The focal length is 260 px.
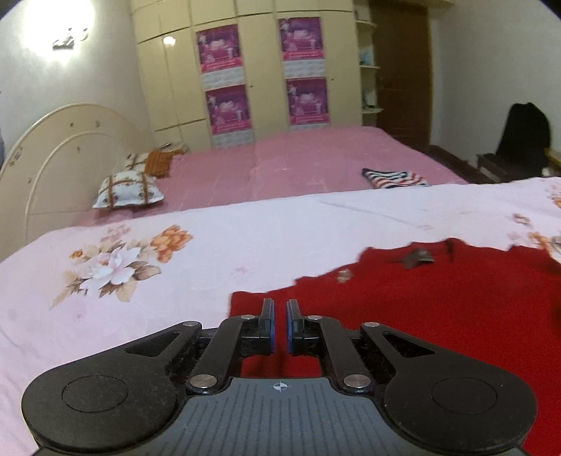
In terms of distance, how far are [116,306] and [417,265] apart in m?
0.360

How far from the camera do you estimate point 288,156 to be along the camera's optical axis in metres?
1.329

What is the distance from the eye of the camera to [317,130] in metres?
1.802

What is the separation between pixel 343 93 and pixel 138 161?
1.872 metres

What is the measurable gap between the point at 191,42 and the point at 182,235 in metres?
2.306

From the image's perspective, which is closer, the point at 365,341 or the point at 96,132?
the point at 365,341

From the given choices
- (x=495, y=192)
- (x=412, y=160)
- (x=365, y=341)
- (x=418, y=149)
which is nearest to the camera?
(x=365, y=341)

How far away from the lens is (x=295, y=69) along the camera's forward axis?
1983 millimetres

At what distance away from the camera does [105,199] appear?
3.480 ft

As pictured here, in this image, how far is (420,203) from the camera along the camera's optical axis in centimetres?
38.0

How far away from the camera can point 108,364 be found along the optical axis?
0.190 ft

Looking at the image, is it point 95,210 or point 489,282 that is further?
point 95,210

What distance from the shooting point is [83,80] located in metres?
1.086

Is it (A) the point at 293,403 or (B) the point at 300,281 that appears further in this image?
(B) the point at 300,281

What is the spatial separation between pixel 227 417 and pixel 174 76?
2.589m

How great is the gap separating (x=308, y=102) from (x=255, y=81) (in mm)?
521

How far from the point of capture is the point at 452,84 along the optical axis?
213.9 centimetres

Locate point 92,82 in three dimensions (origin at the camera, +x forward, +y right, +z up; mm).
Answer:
(1186, -1274, 1087)

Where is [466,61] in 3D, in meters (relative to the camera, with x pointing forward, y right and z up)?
(1.751, 1.994, 1.939)

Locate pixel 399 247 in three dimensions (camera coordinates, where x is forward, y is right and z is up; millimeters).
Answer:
(298, 145, -7)

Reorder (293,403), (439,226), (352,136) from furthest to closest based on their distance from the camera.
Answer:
(352,136) → (439,226) → (293,403)

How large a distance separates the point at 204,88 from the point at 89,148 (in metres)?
1.244

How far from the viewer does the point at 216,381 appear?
60mm
